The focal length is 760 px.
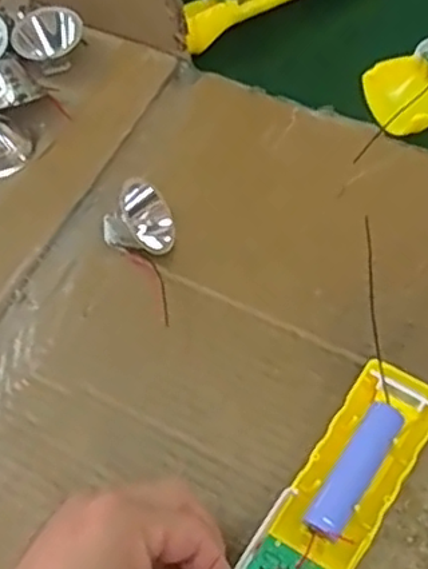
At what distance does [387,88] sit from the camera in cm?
44.7

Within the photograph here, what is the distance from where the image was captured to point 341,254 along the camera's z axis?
0.407 metres

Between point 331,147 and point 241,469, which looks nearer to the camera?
point 241,469

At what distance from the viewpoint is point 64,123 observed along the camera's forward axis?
46.5cm

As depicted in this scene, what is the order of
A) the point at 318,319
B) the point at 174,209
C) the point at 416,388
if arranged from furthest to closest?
the point at 174,209
the point at 318,319
the point at 416,388

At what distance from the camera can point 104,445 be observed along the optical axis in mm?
380

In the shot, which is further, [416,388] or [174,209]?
[174,209]

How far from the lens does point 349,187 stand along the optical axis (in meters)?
0.423

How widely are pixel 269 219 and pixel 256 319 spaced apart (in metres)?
0.061

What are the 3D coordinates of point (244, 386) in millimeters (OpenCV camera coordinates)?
(15, 52, 383)

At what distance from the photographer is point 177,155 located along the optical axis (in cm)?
44.9

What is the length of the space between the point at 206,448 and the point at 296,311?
0.085 metres

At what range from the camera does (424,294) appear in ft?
1.268

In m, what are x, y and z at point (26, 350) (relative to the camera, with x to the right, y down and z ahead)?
(-0.099, 0.035, 0.409)

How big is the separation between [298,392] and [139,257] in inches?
4.62

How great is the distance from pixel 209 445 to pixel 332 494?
0.071 metres

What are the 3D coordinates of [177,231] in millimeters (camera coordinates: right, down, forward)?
(-20, -30, 427)

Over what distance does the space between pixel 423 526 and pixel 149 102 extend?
11.38 inches

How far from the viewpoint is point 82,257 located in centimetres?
42.8

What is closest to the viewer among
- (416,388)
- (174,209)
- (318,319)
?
(416,388)

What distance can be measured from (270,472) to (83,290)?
0.473ft

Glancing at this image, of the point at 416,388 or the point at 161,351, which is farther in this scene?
the point at 161,351

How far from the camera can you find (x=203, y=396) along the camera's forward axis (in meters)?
0.384
